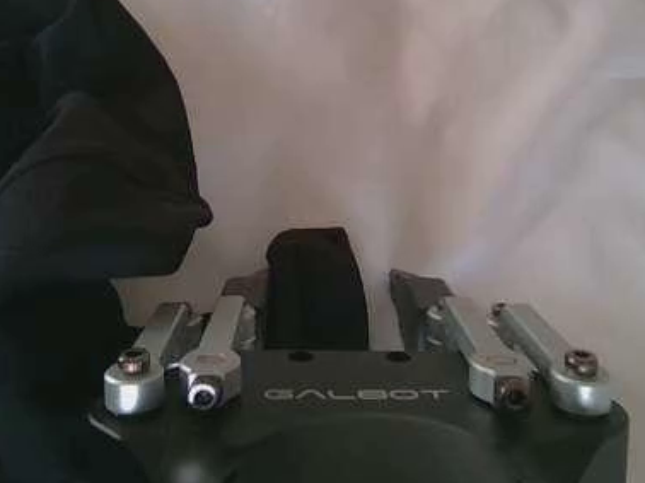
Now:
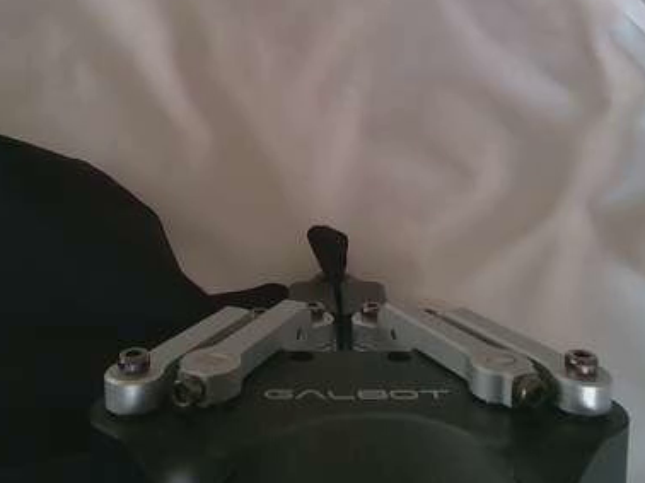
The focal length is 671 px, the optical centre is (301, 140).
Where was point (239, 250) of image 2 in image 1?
[633, 376]
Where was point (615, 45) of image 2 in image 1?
out of view
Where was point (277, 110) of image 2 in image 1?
out of view
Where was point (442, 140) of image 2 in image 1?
out of view
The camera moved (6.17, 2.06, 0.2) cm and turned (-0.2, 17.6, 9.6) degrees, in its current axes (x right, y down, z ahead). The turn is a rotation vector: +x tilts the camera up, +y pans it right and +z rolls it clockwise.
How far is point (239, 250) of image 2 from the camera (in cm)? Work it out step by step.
Same point in image 1: (633, 376)
Lens distortion: small
Corrected for the turn = (633, 376) rotated by (0.2, -17.6, -9.6) degrees = (434, 313)
Shift in x = 434 - 239 = 195 px
Pixels from centre = 434 - 301 = 133 px
Depth = (focal length * move right - pixels from centre * move ahead) / shift = (671 * 6.17 - 133 * 0.2) / 195 = (4140.07 - 26.6) / 195 = 4113.47 / 195 = 21.1 cm
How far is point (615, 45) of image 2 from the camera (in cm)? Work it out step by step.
Same point in image 1: out of view, so can't triangulate
Estimated depth: about 32.3 cm
